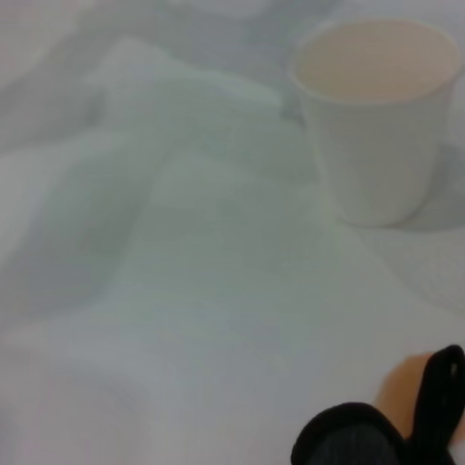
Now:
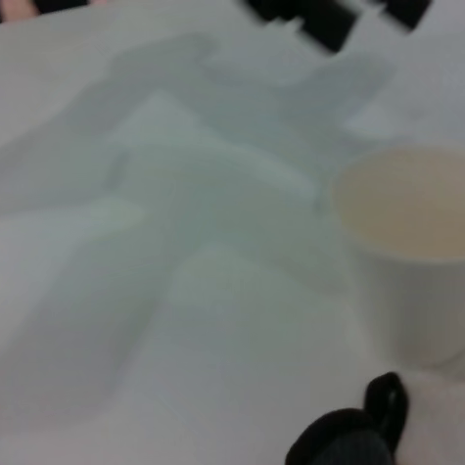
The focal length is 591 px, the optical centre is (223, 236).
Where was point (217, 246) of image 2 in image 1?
[198, 155]
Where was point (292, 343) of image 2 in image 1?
[273, 221]
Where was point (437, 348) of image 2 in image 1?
[398, 201]
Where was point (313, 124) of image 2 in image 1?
[277, 47]
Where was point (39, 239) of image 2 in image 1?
[33, 169]
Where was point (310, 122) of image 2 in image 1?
[274, 46]
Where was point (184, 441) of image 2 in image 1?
[185, 306]
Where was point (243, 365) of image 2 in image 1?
[231, 244]
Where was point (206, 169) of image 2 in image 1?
[181, 95]
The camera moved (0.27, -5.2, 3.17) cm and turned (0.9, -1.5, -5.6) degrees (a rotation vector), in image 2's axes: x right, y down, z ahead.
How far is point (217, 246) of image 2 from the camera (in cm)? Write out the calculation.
In image 1: (198, 155)
Lens distortion: small
Without the rotation = (198, 155) rotated by (-0.9, 1.5, 5.6) degrees = (221, 163)
Parallax in y = 163 - 246 = -83 px
Pixels from centre = 163 - 236 = -73 px
Depth = (focal length × move down - pixels from centre × move ahead) / parallax = (591 × (-5.2) - (-73) × 3.17) / (-83) = (-3073.2 - (-231.41)) / (-83) = -2841.79 / (-83) = 34.2 cm
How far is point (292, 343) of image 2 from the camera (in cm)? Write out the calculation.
In image 1: (273, 221)
Lens distortion: small
Without the rotation = (273, 221) rotated by (-0.9, 1.5, 5.6) degrees = (289, 236)
Parallax in y = 236 - 343 = -107 px
Pixels from centre = 236 - 236 = 0 px
Depth = (focal length × move down - pixels from centre × move ahead) / parallax = (591 × (-5.2) - 0 × 3.17) / (-107) = (-3073.2 - 0) / (-107) = -3073.2 / (-107) = 28.7 cm
